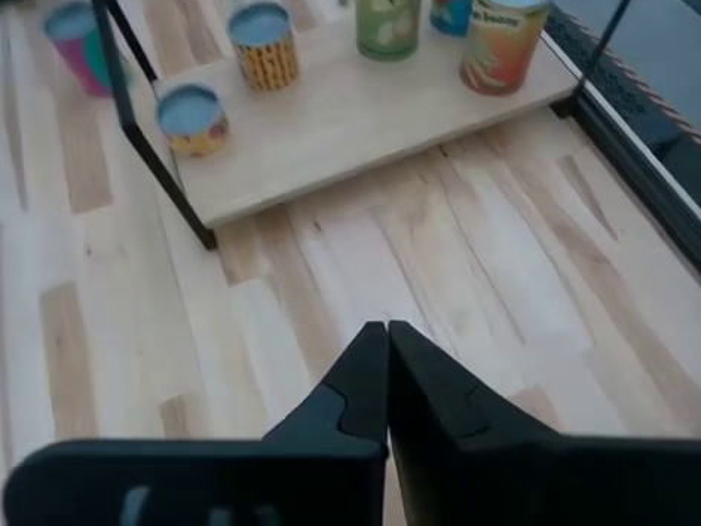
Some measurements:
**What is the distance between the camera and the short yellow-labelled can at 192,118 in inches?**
18.0

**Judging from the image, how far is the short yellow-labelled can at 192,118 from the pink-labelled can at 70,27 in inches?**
7.8

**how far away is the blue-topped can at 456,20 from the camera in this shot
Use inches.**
19.7

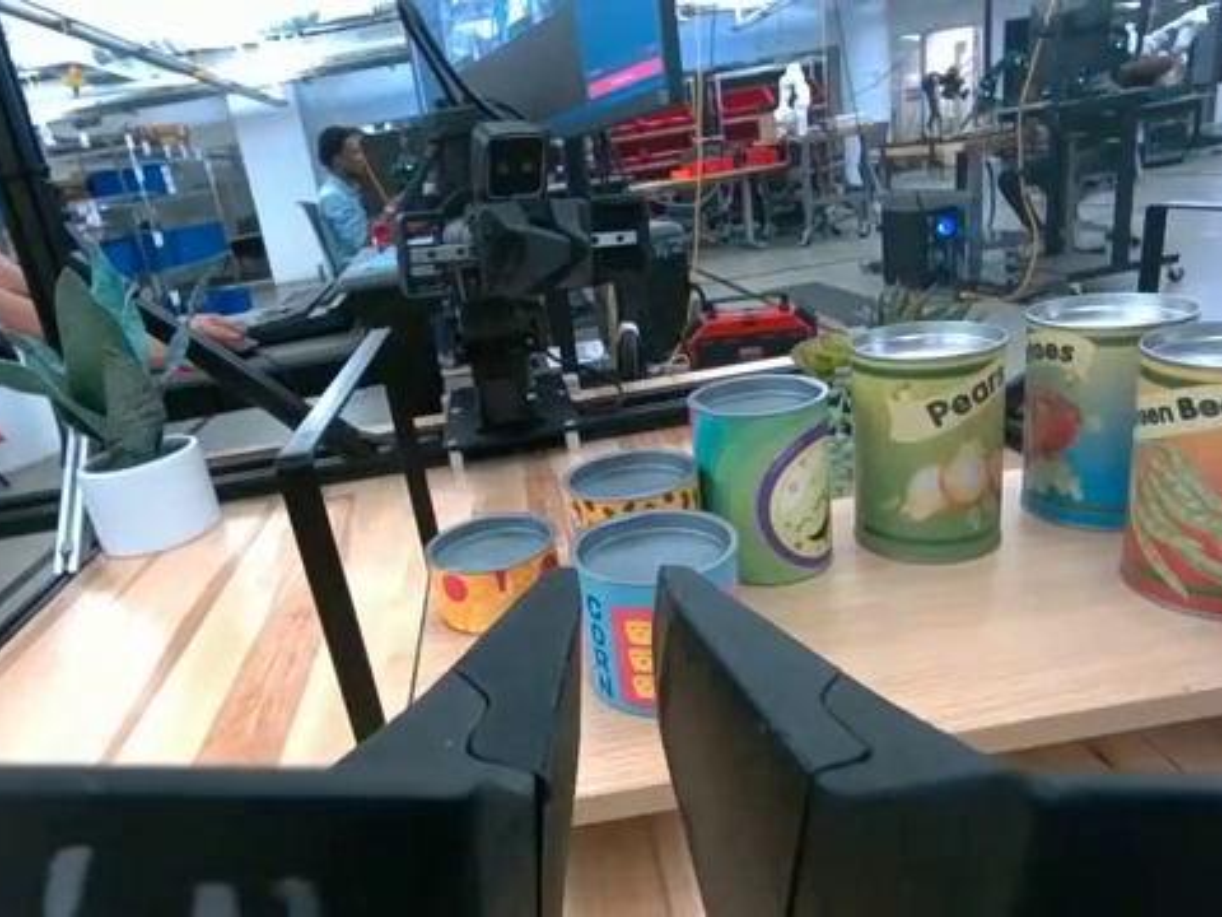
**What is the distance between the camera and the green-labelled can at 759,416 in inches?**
14.5

